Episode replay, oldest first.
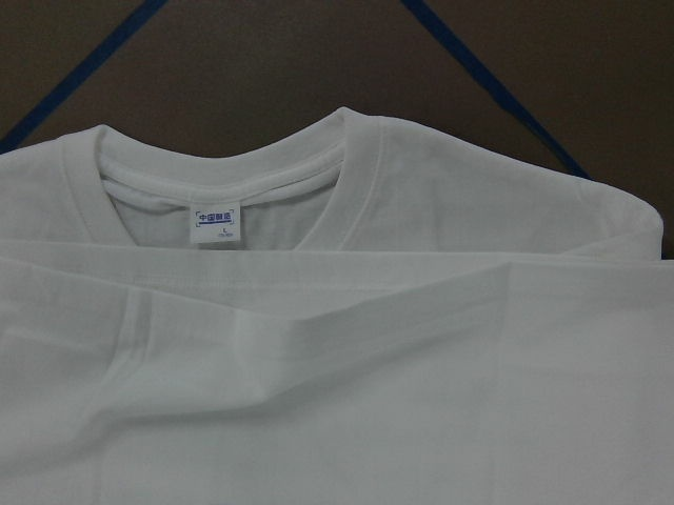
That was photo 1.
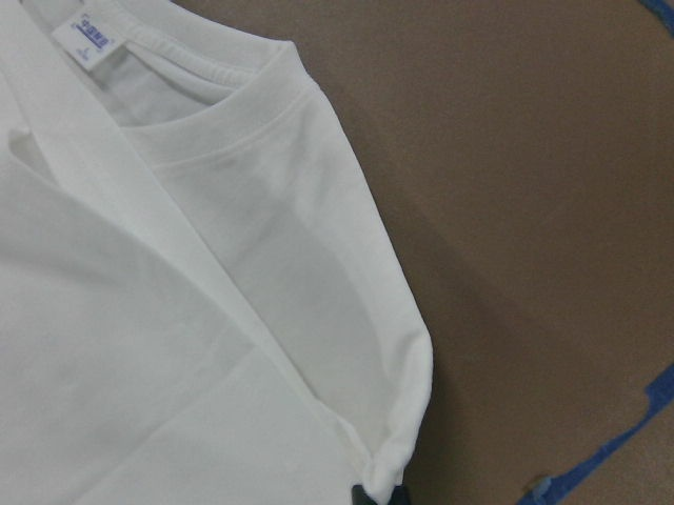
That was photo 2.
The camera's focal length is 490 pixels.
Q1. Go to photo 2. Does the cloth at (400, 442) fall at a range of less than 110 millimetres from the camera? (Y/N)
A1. N.

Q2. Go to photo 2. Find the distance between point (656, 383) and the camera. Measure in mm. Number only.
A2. 195

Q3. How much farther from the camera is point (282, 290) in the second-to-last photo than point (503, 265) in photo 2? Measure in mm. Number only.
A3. 82

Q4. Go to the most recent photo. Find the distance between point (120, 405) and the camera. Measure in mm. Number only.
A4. 212

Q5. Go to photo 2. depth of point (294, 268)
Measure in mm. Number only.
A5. 212

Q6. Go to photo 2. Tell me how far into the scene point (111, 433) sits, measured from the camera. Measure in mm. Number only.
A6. 211

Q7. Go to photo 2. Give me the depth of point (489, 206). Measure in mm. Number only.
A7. 210

